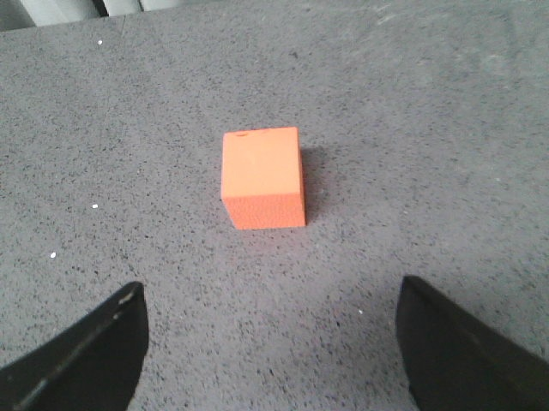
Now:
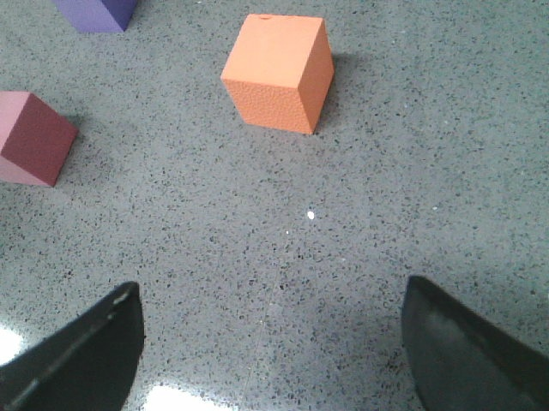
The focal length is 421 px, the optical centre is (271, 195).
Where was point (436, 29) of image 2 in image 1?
[171, 155]
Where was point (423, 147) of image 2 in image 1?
[168, 262]
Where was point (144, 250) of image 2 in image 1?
out of view
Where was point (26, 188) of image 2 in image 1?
out of view
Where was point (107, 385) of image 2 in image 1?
on the gripper
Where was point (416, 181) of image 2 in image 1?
[164, 295]
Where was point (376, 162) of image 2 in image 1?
hidden
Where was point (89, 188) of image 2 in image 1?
out of view
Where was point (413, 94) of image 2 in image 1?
[156, 216]
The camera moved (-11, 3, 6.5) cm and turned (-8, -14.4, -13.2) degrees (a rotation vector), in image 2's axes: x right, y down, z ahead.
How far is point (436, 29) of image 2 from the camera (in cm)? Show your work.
Same point in image 1: (171, 155)
Lens distortion: small
Corrected for the turn = (171, 155) rotated by (8, 14.4, 13.2) degrees = (295, 87)
Parallax in x = 295 - 436 = -141 px
Pixels from centre = 295 - 271 = 24 px
Depth = (focal length × move right - pixels from centre × move ahead) / parallax = (421 × (-11) - 24 × 6.5) / (-141) = (-4631 - 156) / (-141) = -4787 / (-141) = 34.0 cm
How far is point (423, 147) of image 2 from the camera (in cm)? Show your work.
Same point in image 1: (168, 262)
Lens distortion: small
Corrected for the turn = (168, 262) rotated by (8, 14.4, 13.2) degrees = (270, 189)
Parallax in x = 270 - 423 = -153 px
Pixels from centre = 270 - 271 = -1 px
Depth = (focal length × move right - pixels from centre × move ahead) / parallax = (421 × (-11) - (-1) × 6.5) / (-153) = (-4631 - (-6.5)) / (-153) = -4624.5 / (-153) = 30.2 cm
